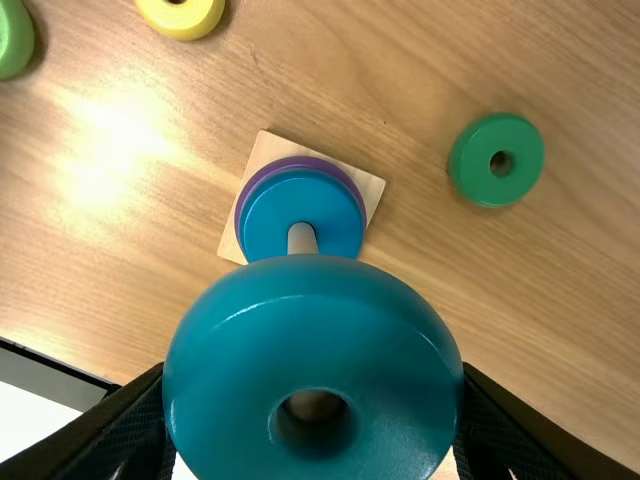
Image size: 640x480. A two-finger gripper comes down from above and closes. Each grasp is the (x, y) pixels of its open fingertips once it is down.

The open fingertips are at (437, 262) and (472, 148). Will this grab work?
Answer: No

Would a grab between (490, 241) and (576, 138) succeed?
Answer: No

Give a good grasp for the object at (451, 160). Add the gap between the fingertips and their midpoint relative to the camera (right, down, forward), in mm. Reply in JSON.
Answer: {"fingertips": [[469, 218], [509, 97]], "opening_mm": 80, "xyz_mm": [115, -54, 253]}

